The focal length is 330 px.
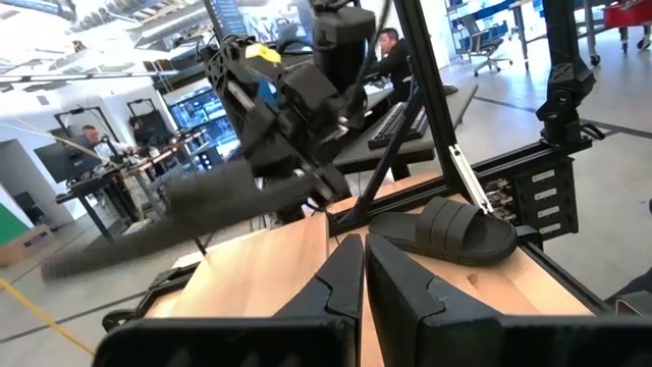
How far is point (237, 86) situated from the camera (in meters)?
0.382

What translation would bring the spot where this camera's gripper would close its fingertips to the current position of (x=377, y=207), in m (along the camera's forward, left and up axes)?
(0.624, -0.097, -0.027)

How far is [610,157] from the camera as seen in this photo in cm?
230.5

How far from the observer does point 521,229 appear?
505 millimetres

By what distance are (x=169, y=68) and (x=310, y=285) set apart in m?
6.176

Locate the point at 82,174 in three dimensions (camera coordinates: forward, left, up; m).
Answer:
(3.835, 2.901, 0.141)

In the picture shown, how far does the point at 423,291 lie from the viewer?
66 millimetres

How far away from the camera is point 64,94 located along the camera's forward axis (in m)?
4.842

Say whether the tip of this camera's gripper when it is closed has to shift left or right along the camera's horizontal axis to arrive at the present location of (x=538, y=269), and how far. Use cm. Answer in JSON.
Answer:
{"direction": "right", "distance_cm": 26.9}

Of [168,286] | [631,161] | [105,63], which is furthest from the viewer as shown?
[105,63]

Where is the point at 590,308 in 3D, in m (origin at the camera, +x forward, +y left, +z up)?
(0.361, -0.289, -0.135)

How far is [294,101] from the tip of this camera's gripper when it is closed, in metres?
0.250

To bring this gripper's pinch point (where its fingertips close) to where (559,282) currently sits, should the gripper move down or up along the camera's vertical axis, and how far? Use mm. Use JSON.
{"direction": "down", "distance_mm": 100}

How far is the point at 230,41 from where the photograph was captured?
37.6cm

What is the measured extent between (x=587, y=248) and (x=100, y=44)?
20.628ft

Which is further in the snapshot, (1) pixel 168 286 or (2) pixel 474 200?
(1) pixel 168 286

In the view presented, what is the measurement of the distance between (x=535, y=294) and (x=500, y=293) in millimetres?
39

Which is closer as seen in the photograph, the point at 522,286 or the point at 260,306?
the point at 260,306

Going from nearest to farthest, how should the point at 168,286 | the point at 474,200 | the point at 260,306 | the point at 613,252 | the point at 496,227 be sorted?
the point at 260,306 → the point at 496,227 → the point at 474,200 → the point at 168,286 → the point at 613,252

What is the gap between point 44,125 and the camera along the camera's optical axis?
186.61 inches

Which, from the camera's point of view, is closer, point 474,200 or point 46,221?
point 474,200

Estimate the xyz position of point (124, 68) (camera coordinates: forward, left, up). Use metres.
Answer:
(5.089, 3.180, 1.837)

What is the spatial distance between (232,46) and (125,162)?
4759 millimetres

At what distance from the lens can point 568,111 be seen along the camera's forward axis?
658 mm

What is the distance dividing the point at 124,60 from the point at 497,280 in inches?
240.66

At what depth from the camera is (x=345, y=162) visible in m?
0.975

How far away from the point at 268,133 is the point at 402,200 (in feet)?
1.471
